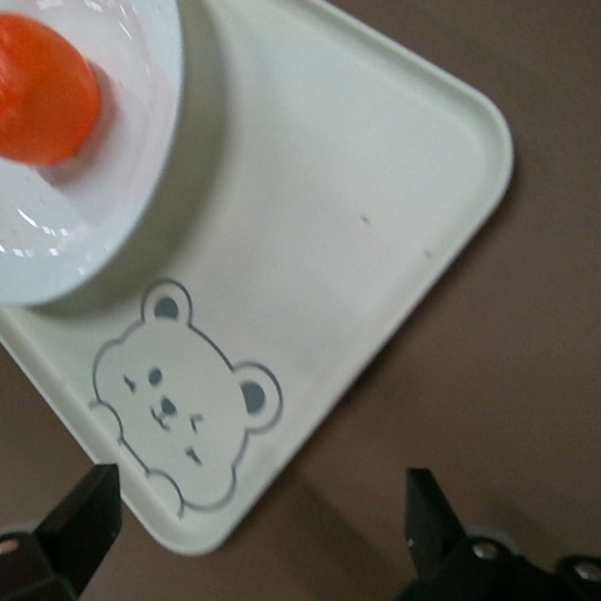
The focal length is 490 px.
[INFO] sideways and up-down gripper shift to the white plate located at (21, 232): Left: 15.9 centimeters; up: 8.7 centimeters.
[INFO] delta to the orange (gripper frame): Left: 12.5 centimeters; up: 15.6 centimeters; forward: 9.4 centimeters.
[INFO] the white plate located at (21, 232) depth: 29.8 centimeters.
